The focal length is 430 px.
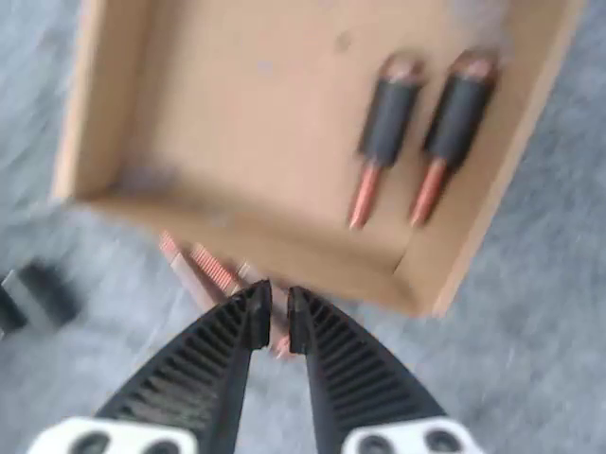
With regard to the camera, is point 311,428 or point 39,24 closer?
point 39,24

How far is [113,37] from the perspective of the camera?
0.157 metres

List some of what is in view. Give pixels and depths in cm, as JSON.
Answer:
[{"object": "loose bolts", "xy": [209, 270], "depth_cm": 20.8}, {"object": "cardboard box", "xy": [71, 122], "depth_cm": 15.1}]

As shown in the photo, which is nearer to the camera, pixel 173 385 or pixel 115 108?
pixel 173 385

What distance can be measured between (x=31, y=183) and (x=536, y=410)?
10.87 inches

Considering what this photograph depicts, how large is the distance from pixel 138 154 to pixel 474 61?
15.4 centimetres

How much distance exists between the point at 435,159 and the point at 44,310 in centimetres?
19.6

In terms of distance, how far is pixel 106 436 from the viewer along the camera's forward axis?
0.239 ft

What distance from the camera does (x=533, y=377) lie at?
8.64 inches

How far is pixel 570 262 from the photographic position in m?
0.205

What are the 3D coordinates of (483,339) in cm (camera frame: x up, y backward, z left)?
(-5.6, -21.5, -8.6)

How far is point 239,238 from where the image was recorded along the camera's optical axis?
0.186 meters

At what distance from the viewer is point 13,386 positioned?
22.5cm

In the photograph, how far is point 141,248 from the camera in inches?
8.31

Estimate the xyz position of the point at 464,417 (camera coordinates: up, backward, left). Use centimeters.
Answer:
(-10.0, -22.5, -8.0)

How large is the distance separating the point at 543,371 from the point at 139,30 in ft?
0.811

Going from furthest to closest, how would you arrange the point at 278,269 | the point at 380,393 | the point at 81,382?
1. the point at 81,382
2. the point at 278,269
3. the point at 380,393

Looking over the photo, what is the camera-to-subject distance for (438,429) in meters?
0.076
